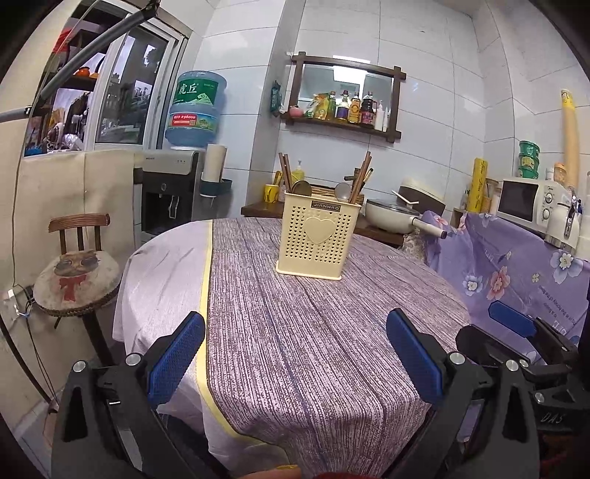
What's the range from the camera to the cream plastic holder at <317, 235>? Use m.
0.407 m.

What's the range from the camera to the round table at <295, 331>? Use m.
0.275 m.

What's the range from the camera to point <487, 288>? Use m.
0.773 m.

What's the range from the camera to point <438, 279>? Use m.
0.518 m.

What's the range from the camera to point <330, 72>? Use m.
1.162 m.

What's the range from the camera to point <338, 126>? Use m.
1.241 m.

